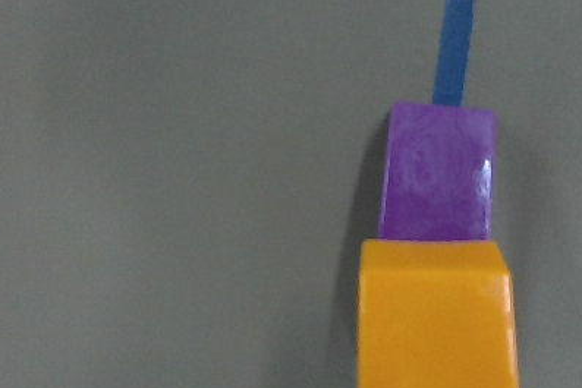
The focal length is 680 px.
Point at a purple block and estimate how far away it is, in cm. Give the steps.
Position in the image: (441, 147)
Opposite edges: (386, 170), (492, 176)
Apparent size = sqrt((492 - 386)^2 + (176 - 170)^2) = 106 px
True size: about 2.9 cm
Depth = focal length * true size / apparent size = 680 * 2.9 / 106 = 18.6 cm
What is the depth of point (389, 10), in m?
0.219
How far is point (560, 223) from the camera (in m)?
0.216
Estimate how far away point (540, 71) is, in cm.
21.6
